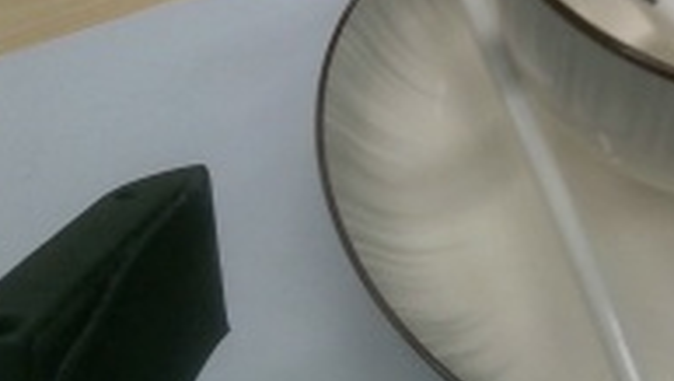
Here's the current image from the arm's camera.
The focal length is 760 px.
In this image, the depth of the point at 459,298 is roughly 17 centimetres.
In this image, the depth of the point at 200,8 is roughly 24 centimetres.
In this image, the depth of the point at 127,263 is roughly 8 centimetres.
